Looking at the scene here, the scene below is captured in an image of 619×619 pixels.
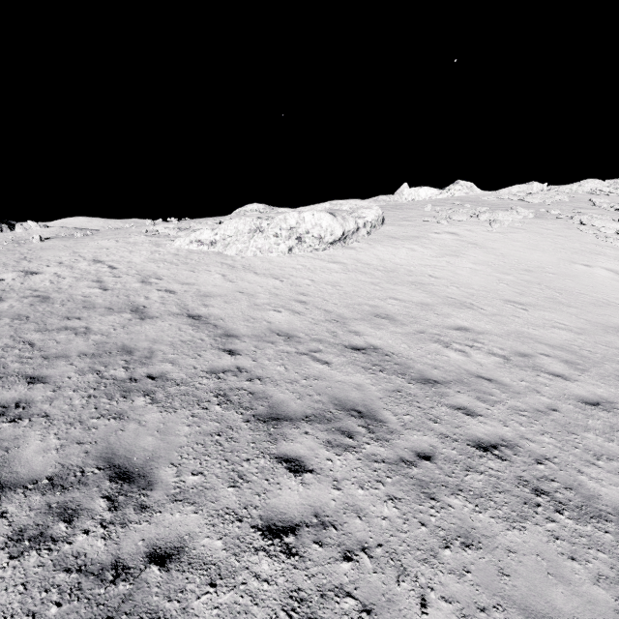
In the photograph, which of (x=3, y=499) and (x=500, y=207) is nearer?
(x=3, y=499)

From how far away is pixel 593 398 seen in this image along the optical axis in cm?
782

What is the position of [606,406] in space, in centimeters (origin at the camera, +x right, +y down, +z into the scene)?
(728, 238, 757)

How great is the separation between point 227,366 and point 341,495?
427 centimetres

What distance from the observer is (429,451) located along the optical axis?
18.0 feet

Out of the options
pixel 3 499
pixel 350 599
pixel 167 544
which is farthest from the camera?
pixel 3 499

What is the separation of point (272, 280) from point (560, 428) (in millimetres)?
11995

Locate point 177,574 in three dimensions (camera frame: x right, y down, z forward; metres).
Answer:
(-1.43, 2.86, 3.34)

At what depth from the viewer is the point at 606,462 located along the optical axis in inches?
226

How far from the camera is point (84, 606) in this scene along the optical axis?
118 inches

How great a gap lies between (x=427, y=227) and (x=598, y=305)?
40.4 ft

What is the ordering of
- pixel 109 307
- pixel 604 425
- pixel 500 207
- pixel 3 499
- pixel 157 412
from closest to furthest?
pixel 3 499
pixel 157 412
pixel 604 425
pixel 109 307
pixel 500 207

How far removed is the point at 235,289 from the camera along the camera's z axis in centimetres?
1379

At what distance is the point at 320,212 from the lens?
19.0 meters

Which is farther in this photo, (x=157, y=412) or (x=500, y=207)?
(x=500, y=207)

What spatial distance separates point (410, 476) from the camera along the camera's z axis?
4.91 meters

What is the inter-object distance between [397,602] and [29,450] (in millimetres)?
5486

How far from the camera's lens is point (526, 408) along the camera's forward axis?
23.3ft

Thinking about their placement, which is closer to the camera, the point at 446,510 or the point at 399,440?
the point at 446,510

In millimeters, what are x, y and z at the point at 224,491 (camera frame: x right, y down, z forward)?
(-1183, 2550, 4328)

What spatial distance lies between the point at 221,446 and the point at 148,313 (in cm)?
741

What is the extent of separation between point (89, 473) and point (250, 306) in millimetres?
8034

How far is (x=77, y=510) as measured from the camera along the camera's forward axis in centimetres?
388
